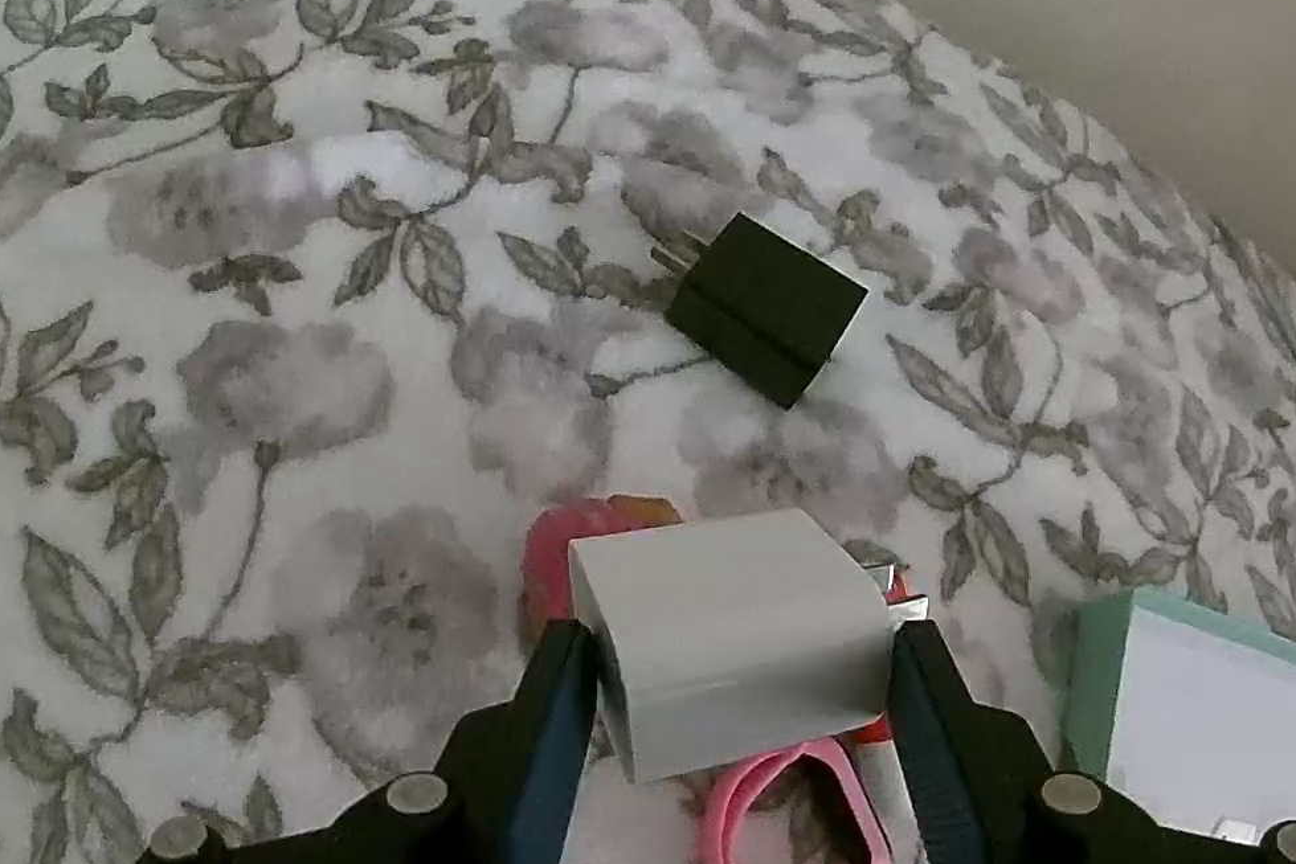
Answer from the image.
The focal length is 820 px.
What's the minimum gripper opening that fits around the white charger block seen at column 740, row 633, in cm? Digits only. 4.1
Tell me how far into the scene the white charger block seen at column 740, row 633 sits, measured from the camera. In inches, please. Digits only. 4.3
